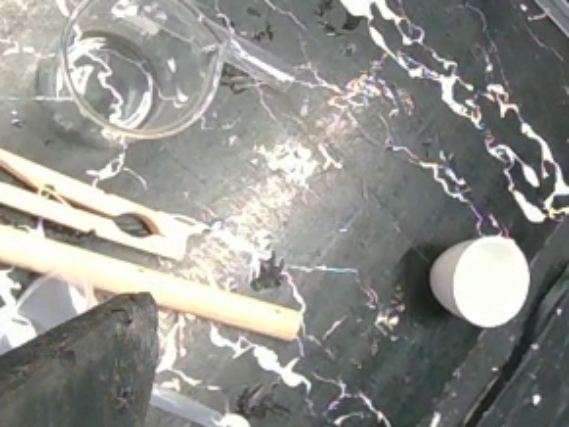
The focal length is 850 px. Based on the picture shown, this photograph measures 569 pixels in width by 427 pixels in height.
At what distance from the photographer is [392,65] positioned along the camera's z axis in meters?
0.437

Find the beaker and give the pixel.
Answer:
(137, 61)

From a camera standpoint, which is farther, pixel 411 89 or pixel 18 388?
pixel 411 89

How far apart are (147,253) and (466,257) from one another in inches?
5.89

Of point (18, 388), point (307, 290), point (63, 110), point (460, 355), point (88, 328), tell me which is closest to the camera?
point (18, 388)

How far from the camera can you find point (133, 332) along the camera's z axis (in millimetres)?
143

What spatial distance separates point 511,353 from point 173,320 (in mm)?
198

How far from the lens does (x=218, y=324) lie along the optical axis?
399mm

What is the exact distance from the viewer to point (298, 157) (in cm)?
41.6

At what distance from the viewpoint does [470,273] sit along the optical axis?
0.409m

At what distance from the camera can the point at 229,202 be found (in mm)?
403

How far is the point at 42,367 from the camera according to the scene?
11.3 cm

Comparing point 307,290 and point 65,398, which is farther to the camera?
point 307,290

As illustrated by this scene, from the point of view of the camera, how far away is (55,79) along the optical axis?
374mm

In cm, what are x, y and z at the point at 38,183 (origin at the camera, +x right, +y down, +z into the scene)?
(-9.7, -1.2, 35.9)

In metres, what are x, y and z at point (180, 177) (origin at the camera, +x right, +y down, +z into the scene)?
(-0.045, -0.016, 0.394)

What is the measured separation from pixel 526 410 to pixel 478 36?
0.213 meters

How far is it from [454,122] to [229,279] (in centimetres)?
15.0
